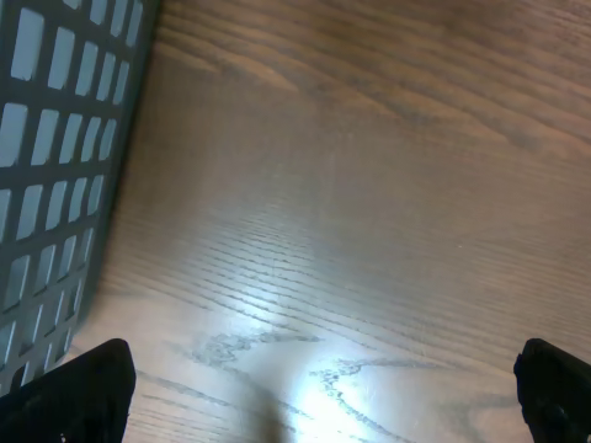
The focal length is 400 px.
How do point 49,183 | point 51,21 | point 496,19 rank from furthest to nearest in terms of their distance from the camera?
point 496,19
point 49,183
point 51,21

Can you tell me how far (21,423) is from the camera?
0.220 feet

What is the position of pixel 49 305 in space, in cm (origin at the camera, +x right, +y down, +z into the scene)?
(-14.6, 5.0, 24.5)

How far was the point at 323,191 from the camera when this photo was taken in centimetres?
30.2

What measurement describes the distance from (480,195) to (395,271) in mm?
86

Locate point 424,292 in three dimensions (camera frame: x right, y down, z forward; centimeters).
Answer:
(10.1, 5.5, 30.7)

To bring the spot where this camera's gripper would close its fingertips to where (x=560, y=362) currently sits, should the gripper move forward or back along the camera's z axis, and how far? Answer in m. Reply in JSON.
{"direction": "back", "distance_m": 0.020}

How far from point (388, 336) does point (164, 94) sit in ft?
0.830

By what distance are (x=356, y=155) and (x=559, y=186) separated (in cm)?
15.5

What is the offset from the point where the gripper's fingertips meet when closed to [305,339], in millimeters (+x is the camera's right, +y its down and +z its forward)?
(4, 60, 225)

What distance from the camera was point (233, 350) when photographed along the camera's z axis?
32.6 centimetres

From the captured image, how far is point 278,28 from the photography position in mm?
289

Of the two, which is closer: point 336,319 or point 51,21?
point 51,21

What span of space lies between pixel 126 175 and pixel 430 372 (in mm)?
285

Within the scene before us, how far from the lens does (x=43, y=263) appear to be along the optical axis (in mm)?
223

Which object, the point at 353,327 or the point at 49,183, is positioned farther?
the point at 353,327

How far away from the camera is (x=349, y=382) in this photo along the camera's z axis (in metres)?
0.322

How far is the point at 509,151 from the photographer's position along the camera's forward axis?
28.8 centimetres

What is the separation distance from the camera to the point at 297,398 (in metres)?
0.327

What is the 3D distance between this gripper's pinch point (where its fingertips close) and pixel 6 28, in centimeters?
15.8

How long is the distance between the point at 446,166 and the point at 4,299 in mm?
279

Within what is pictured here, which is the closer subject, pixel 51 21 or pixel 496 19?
pixel 51 21

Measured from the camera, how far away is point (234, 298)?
1.048ft

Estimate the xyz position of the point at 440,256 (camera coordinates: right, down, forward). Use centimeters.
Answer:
(11.2, 2.7, 30.2)

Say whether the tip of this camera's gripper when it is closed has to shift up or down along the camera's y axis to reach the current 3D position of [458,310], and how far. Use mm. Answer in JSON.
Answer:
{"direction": "down", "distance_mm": 36}

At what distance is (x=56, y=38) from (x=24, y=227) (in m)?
0.087

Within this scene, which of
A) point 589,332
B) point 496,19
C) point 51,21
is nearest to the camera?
point 51,21
